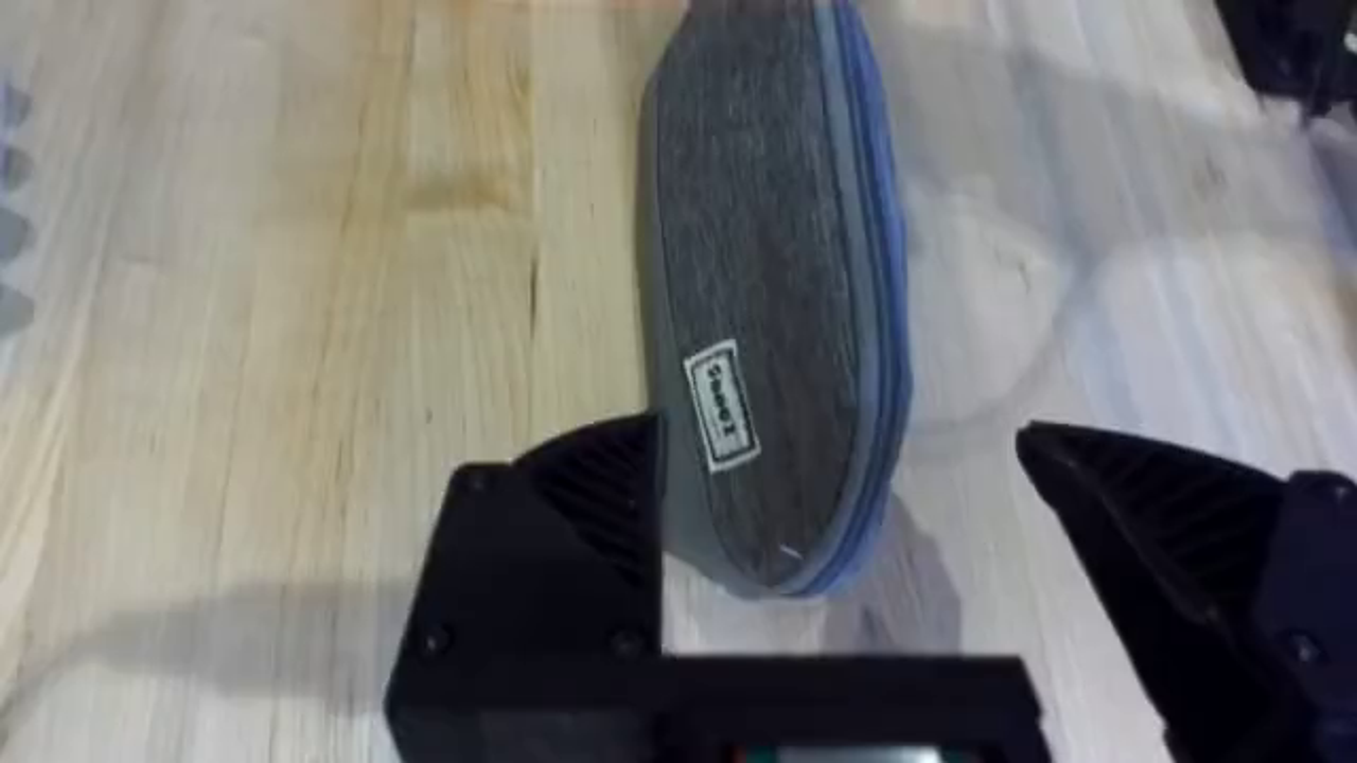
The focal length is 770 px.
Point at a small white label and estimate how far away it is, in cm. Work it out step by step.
Location: (713, 367)
Endpoints: (708, 348), (736, 466)
Apparent span = sqrt((736 - 708)**2 + (466 - 348)**2) = 121 px
True span ~ 3.9 cm
Depth = focal length * true span / apparent span = 770 * 3.9 / 121 = 24.8 cm
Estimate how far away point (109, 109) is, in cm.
27.0
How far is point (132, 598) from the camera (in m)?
0.22
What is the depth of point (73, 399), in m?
0.23
